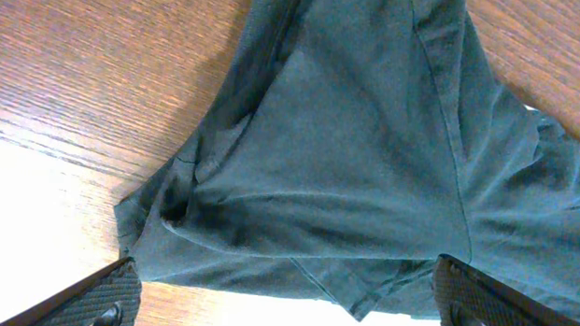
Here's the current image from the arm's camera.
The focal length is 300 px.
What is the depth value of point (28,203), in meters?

0.189m.

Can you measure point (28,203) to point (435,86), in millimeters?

269mm.

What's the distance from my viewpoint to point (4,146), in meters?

0.175m.

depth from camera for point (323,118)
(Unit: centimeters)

18.7cm.

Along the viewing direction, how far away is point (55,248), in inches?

8.0in.

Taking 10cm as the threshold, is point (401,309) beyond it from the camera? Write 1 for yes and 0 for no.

1

